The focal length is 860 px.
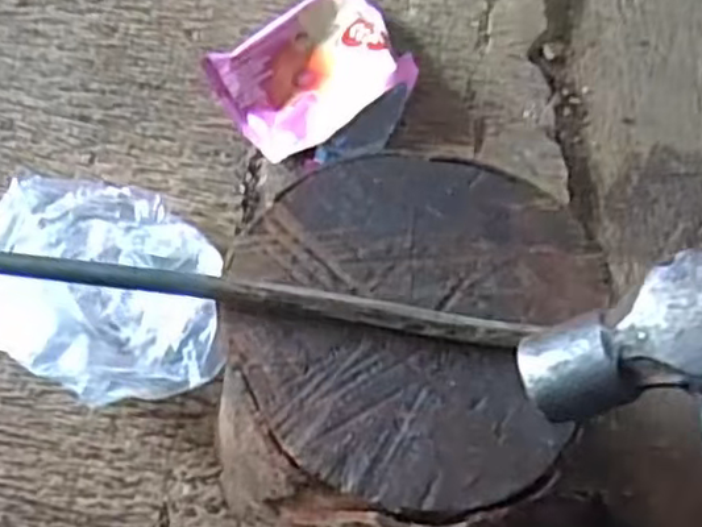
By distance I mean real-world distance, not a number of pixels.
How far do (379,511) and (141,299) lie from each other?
10.94 inches

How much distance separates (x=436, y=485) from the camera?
38.7cm

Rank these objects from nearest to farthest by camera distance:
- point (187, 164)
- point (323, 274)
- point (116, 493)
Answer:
point (323, 274)
point (116, 493)
point (187, 164)

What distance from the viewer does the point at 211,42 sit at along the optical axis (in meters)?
0.72

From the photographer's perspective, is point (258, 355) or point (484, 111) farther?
point (484, 111)

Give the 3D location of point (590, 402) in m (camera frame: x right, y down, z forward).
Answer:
(0.103, 0.060, 0.377)

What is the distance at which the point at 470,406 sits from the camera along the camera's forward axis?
1.328 ft

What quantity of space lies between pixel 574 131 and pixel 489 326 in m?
0.37

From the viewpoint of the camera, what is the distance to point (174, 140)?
0.68 meters

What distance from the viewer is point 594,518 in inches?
21.62

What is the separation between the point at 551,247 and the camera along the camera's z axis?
451mm

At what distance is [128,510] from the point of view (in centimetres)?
56.4

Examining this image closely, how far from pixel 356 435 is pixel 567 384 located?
96 millimetres

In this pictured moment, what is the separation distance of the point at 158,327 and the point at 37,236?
11.3 centimetres

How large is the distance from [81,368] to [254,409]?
7.85 inches

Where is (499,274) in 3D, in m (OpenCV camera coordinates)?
(0.075, 0.006, 0.438)

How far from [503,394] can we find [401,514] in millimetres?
75

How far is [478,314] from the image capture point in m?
0.43

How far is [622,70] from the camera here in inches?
30.14

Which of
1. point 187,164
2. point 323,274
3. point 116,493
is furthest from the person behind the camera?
point 187,164

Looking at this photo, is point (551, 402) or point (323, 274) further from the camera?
point (323, 274)

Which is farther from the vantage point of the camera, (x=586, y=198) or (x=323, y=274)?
(x=586, y=198)

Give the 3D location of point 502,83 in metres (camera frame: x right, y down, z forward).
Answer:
(0.126, -0.151, 0.733)
